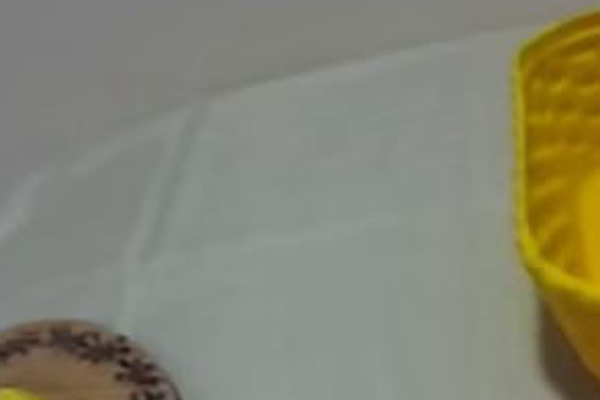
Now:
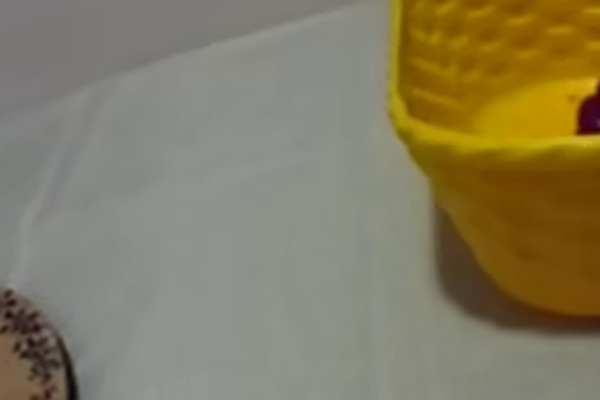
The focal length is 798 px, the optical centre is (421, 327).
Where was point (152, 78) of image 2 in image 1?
[250, 104]
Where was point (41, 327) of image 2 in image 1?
[158, 380]
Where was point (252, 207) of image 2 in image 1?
[360, 266]
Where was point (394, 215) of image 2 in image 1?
[500, 290]
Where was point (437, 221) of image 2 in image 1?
[541, 301]
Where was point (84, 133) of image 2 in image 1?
[184, 161]
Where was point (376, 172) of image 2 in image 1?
[482, 240]
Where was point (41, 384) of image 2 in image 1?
out of view
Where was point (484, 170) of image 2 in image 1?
out of view
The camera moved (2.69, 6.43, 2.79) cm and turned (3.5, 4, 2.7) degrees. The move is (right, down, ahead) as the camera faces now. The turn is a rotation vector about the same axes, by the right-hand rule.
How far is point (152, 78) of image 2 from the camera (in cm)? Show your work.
Same point in image 1: (250, 104)
Lens distortion: too large to triangulate
Depth ≈ 59.1 cm
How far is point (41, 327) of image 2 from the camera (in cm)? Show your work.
Same point in image 1: (158, 380)
Lens distortion: too large to triangulate
Depth ≈ 39.4 cm
